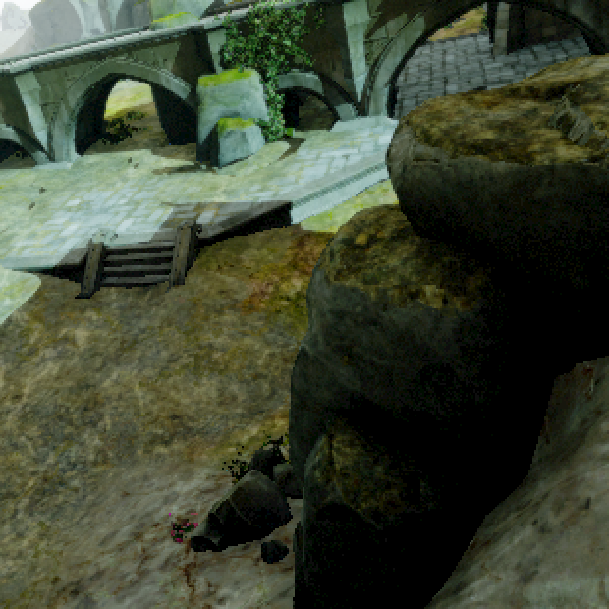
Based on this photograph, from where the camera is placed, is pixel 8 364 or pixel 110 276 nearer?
pixel 8 364

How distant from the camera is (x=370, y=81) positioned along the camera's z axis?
23.4 m

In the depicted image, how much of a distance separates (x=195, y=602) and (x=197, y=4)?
80.7 ft

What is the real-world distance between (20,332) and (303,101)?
17566mm

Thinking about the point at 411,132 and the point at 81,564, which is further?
the point at 81,564

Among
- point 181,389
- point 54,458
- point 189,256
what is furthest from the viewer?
point 189,256

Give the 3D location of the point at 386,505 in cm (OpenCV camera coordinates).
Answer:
(51, 138, 482)

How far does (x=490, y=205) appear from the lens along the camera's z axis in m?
4.44

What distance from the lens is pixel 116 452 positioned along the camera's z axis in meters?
13.3

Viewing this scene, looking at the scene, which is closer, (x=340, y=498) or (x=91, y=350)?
(x=340, y=498)

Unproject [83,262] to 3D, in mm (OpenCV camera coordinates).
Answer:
(-6862, -1314, 18549)

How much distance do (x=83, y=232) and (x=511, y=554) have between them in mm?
18472

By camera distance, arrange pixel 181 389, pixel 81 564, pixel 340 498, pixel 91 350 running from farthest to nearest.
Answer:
1. pixel 91 350
2. pixel 181 389
3. pixel 81 564
4. pixel 340 498

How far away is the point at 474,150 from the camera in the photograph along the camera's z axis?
4.43 metres

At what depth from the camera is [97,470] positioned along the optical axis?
13.0 metres

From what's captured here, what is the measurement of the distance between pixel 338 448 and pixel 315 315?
1087 millimetres

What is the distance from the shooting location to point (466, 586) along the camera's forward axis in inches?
190

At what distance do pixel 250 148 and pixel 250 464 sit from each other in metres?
14.9

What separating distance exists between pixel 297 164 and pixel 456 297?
18.2m

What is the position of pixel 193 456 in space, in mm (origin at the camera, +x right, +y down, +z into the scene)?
(-2265, 2943, 12624)

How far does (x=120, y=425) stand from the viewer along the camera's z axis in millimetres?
13783

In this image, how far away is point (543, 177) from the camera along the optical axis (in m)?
4.14

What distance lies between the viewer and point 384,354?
5010 millimetres
